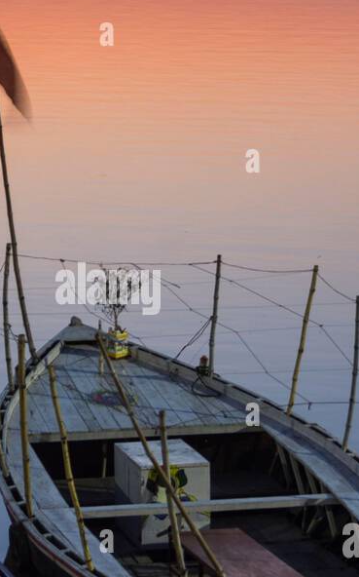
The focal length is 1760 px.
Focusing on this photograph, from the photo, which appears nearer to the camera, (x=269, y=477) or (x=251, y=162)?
(x=269, y=477)

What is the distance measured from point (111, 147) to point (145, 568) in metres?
34.7

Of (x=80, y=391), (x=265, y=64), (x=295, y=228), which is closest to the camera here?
(x=80, y=391)

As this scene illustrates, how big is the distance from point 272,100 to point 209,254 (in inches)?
938

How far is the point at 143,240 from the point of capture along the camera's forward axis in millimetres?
45297

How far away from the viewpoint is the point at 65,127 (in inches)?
2388

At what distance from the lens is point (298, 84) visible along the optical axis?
71.2m

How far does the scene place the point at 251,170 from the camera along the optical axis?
54.6 meters

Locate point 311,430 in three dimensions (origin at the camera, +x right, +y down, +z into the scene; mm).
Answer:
(2107, 2256, 28060)

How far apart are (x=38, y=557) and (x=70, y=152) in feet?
112

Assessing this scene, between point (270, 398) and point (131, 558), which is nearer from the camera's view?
point (131, 558)

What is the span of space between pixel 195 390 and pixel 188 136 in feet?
99.3

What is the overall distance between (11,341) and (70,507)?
12.7 meters

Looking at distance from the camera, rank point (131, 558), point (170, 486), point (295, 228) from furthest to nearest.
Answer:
point (295, 228)
point (131, 558)
point (170, 486)

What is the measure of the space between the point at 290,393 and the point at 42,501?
6636 millimetres

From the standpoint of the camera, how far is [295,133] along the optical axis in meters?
60.7

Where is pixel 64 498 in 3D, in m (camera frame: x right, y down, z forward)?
(-1.69, 3.09, 25.76)

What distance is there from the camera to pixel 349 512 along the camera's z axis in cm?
2509

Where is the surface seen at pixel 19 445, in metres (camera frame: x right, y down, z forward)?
(-2.49, 2.46, 27.35)

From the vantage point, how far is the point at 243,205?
50131mm

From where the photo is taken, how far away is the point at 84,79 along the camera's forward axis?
71709mm

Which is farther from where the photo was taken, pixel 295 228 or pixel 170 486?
pixel 295 228

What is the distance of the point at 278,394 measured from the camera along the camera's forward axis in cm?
3447
